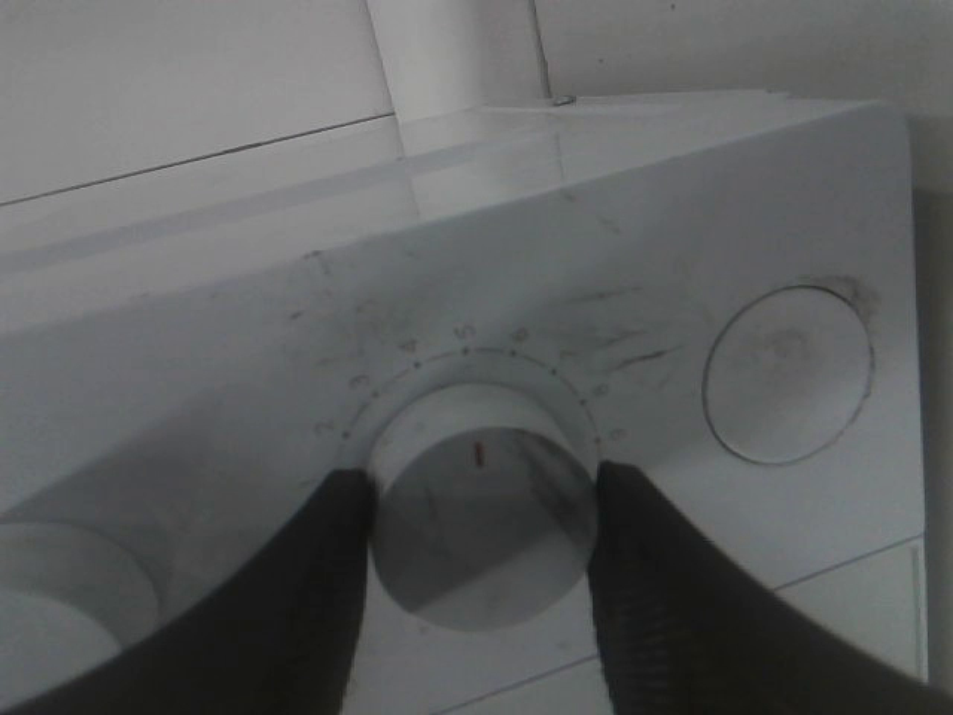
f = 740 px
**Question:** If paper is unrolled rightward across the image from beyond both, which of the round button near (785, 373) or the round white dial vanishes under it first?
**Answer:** The round white dial.

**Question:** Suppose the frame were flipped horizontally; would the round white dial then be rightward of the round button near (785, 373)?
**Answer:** Yes.

